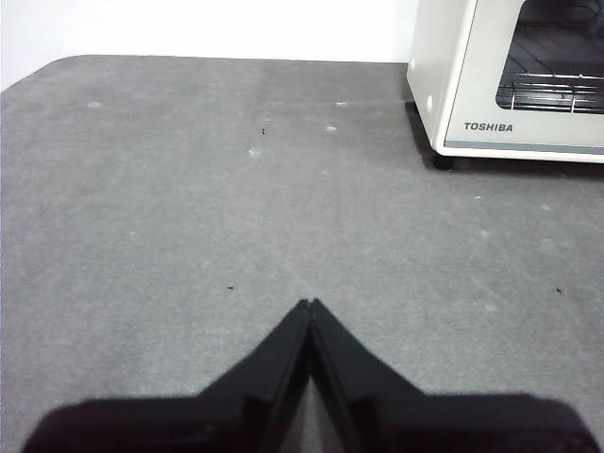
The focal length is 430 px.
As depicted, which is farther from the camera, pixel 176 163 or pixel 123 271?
pixel 176 163

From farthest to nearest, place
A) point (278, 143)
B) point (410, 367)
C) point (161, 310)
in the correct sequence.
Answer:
1. point (278, 143)
2. point (161, 310)
3. point (410, 367)

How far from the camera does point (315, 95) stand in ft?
1.814

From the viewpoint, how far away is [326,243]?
12.47 inches

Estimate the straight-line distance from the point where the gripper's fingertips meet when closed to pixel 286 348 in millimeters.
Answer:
27

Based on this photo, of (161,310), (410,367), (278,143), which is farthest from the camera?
(278,143)

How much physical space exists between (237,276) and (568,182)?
314 millimetres

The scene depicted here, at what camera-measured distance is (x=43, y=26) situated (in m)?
0.634

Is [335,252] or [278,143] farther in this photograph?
[278,143]

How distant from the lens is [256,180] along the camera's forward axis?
38.3 centimetres

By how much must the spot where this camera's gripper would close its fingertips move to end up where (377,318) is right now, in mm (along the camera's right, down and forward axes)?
(40, 26, 137)

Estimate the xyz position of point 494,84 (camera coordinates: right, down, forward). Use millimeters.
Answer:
(147, -113, 342)

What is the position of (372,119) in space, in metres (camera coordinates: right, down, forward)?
(0.074, -0.126, 0.500)

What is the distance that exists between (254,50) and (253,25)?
1.41 inches

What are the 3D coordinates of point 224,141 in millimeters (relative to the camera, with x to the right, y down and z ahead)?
(-88, -89, 443)

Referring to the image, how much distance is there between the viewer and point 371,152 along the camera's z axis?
43.4 centimetres

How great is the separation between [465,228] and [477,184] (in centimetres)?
7.2

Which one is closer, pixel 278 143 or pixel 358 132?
pixel 278 143

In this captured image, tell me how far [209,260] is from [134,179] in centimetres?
13.2

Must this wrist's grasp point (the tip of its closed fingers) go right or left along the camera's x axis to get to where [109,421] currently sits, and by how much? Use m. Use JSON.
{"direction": "left", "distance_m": 0.026}

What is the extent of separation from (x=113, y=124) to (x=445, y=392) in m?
0.420

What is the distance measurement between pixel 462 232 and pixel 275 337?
26.1 centimetres

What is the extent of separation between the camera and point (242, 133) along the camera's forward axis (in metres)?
0.459

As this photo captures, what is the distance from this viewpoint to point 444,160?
0.401 metres

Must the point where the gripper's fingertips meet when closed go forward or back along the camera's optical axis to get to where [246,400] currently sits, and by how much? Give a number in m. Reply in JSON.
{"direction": "back", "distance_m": 0.065}

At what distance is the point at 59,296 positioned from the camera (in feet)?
0.875

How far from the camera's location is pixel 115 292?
0.892ft
